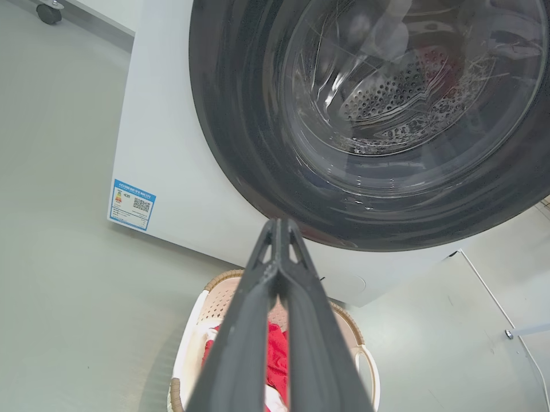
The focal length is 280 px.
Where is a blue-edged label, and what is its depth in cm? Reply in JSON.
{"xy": [131, 203], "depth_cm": 52.0}
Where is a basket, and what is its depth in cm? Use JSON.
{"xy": [213, 301], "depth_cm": 45.5}
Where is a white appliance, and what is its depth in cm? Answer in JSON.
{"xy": [177, 201], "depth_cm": 49.9}
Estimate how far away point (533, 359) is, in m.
1.046
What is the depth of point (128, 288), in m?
0.503
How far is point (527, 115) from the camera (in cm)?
33.2
